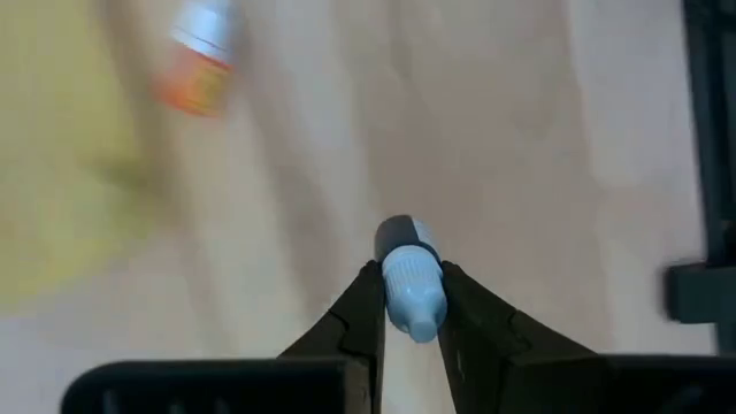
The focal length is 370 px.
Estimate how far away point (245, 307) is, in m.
0.175
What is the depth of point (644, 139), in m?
0.154
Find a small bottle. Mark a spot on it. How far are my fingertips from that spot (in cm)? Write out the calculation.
Where the fingertips would meet: pixel (405, 276), depth ~ 11.0 cm
Small bottle: pixel (196, 79), depth ~ 14.7 cm
Forward = object depth - fingertip depth = 14.7 - 11.0 = 3.7 cm
Right of the fingertips ~ -8.0 cm
Down from the fingertips ~ -7.1 cm
Straight-line distance = sqrt(forward**2 + right**2 + down**2) = sqrt(3.7**2 + (-8.0)**2 + (-7.1)**2) = 11.3 cm
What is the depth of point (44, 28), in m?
0.155
